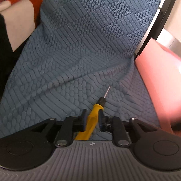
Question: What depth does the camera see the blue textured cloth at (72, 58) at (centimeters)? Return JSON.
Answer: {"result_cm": 26.4}

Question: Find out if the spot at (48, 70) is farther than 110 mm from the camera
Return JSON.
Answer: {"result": true}

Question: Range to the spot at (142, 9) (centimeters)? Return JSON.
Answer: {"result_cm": 21.8}

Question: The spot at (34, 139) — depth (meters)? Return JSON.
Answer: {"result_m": 0.058}

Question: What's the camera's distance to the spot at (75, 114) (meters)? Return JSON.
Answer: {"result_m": 0.180}

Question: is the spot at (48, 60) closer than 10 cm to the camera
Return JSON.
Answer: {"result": false}

